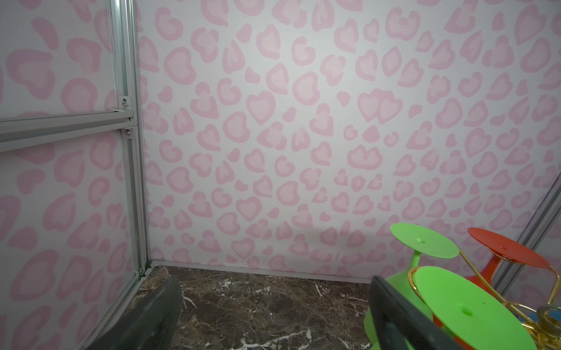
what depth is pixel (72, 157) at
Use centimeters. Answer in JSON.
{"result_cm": 35.1}
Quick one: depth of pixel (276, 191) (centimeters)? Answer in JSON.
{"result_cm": 56.1}
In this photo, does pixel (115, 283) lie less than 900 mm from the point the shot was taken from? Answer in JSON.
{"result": true}
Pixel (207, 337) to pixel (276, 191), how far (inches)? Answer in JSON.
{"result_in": 13.8}
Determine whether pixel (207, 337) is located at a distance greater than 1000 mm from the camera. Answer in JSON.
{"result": false}
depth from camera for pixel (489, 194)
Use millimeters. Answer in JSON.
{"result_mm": 594}
